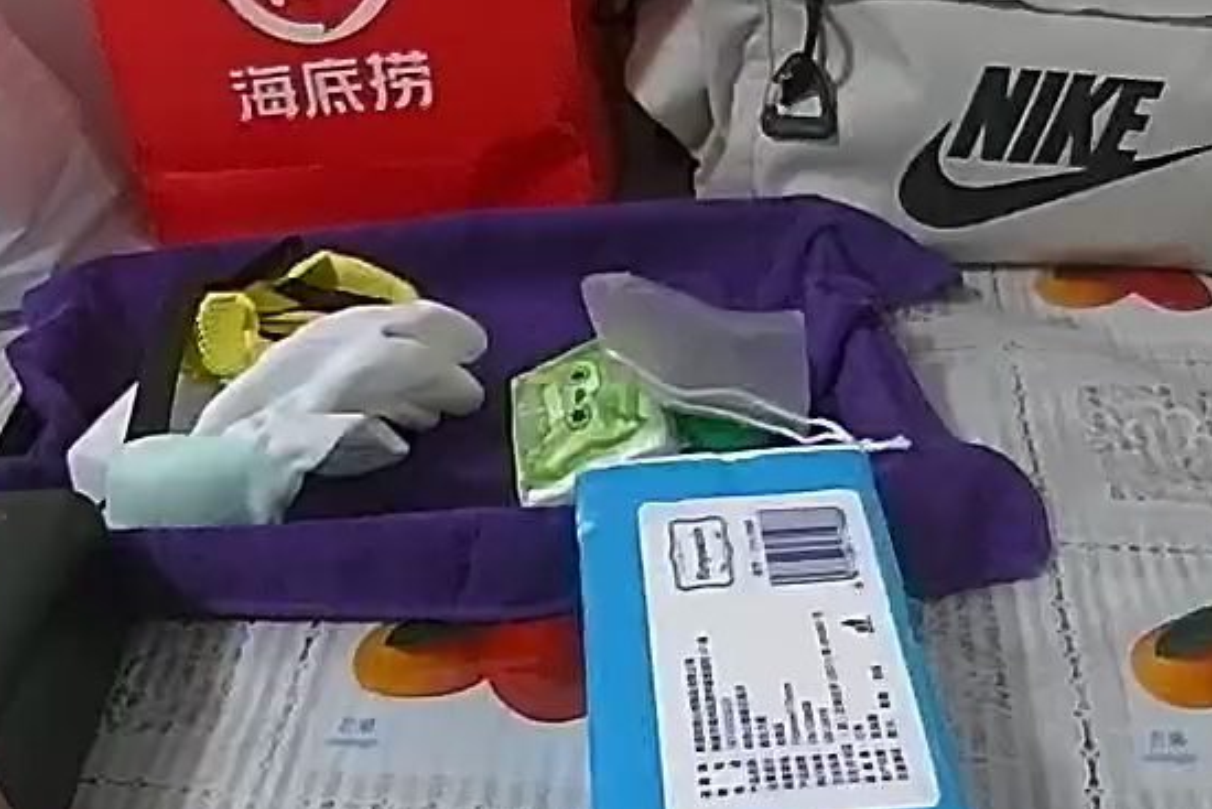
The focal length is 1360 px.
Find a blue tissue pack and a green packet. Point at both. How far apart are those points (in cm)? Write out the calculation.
Blue tissue pack: at (772, 708), depth: about 32.5 cm
Green packet: at (585, 417), depth: about 45.8 cm
Gap in the image plane: about 9.2 cm
Depth gap = 45.8 - 32.5 = 13.3 cm
Straight-line distance = sqrt(gap in the image plane^2 + depth gap^2) = sqrt(9.2^2 + 13.3^2) = 16.2 cm
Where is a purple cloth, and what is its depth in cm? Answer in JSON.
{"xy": [977, 508], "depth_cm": 43.5}
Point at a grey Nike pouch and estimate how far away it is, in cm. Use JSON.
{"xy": [1036, 69], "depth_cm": 52.8}
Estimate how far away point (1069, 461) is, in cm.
48.1
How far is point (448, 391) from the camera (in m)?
0.491
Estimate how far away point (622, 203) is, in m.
0.583
